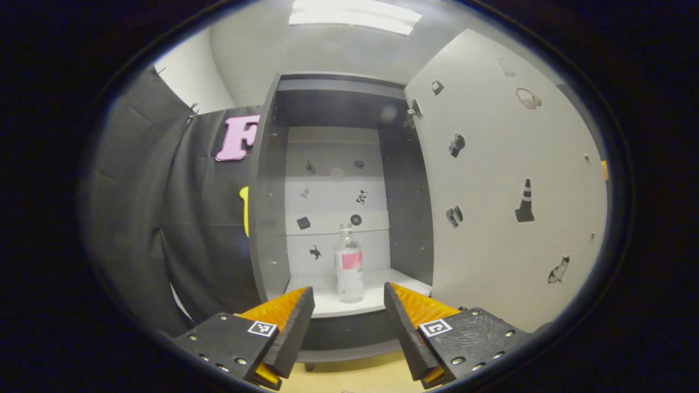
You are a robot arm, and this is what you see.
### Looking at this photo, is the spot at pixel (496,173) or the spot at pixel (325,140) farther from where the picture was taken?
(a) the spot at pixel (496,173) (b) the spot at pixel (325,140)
b

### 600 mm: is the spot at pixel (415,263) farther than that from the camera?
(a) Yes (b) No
b

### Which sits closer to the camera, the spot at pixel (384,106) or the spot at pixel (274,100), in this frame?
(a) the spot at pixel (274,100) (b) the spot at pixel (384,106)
a

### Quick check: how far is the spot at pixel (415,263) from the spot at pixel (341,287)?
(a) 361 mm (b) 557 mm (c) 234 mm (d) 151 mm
c

